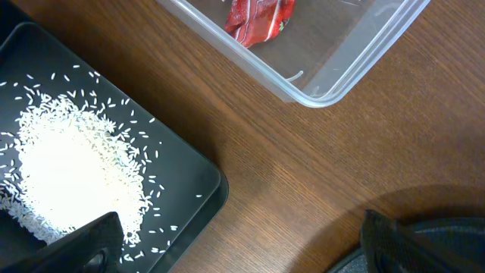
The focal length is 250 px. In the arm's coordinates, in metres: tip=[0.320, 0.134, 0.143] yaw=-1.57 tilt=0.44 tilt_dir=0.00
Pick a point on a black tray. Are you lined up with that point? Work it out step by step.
Black tray: pixel (34, 55)
Where the gripper would land: (241, 168)
Gap right in the picture: about -0.203 m
Gap up in the picture: about 0.107 m
Picture right, in the arm's axes = (cos(yaw), sin(yaw)) = (cos(-1.57), sin(-1.57)) = (0.001, -1.000)
Picture up, in the arm's axes = (-sin(yaw), cos(yaw)) = (1.000, 0.001)
Move = gap right * picture right + gap up * picture up = -0.203 * (0.001, -1.000) + 0.107 * (1.000, 0.001) = (0.107, 0.203) m
Target = tip + move = (0.320, 0.134) + (0.107, 0.203) = (0.427, 0.337) m
Distance to move = sqrt(0.107^2 + 0.203^2) = 0.229 m
Lined up (within 0.02 m)? 0.229 >= 0.02, so no
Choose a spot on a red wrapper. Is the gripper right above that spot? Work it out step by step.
Red wrapper: pixel (258, 18)
Where the gripper would land: (241, 168)
Gap right in the picture: about 0.013 m
Gap up in the picture: about 0.136 m
Picture right, in the arm's axes = (cos(yaw), sin(yaw)) = (cos(-1.57), sin(-1.57)) = (0.001, -1.000)
Picture up, in the arm's axes = (-sin(yaw), cos(yaw)) = (1.000, 0.001)
Move = gap right * picture right + gap up * picture up = 0.013 * (0.001, -1.000) + 0.136 * (1.000, 0.001) = (0.136, -0.013) m
Target = tip + move = (0.320, 0.134) + (0.136, -0.013) = (0.456, 0.121) m
Distance to move = sqrt(0.136^2 + (-0.013)^2) = 0.137 m
Lined up (within 0.02 m)? 0.137 >= 0.02, so no
